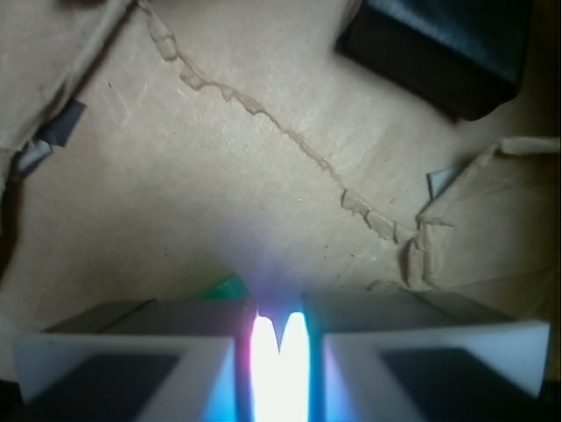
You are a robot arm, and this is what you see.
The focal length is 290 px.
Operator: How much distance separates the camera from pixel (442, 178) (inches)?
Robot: Around 3.5 inches.
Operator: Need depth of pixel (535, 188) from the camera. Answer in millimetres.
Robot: It's about 88 millimetres away.
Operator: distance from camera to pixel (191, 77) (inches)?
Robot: Roughly 3.2 inches from the viewpoint.
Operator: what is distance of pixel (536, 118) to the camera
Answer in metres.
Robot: It's about 0.089 metres away.
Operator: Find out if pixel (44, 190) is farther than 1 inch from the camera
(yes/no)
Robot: Yes
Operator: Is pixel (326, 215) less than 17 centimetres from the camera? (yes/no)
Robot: Yes
